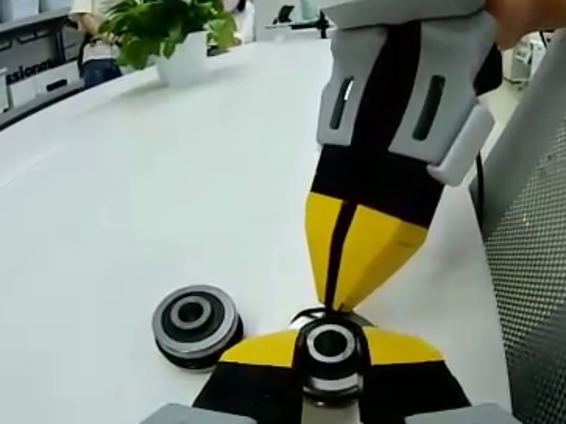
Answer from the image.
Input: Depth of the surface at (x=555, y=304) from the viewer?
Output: Approx. 13 centimetres
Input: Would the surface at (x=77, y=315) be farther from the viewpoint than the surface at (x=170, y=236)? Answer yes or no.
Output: No
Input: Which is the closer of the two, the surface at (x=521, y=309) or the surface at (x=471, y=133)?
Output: The surface at (x=471, y=133)
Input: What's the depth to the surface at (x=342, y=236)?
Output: Approx. 13 centimetres
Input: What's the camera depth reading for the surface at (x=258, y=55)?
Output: Approx. 114 centimetres
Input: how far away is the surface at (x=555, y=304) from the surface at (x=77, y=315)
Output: Approx. 28 centimetres
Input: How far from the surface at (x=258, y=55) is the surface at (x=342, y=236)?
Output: Approx. 118 centimetres
